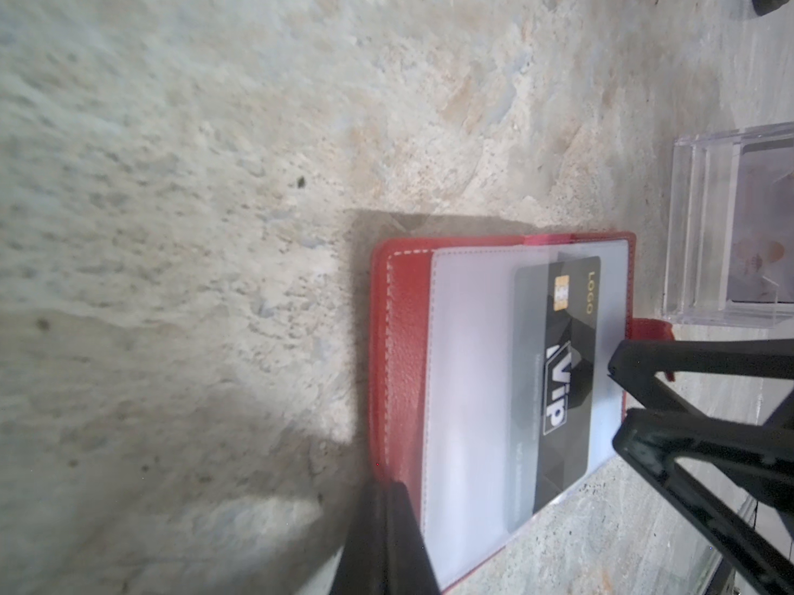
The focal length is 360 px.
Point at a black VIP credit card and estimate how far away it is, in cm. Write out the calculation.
Position in the image: (555, 289)
Endpoints: (548, 501), (558, 261)
Size in the image = sqrt((558 - 548)^2 + (501 - 261)^2) = 240 px
Actual size ≈ 8.8 cm
Depth = focal length * actual size / size in the image = 360 * 8.8 / 240 = 13.2 cm
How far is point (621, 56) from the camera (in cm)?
16.0
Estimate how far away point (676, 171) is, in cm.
21.8
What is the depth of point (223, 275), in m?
0.068
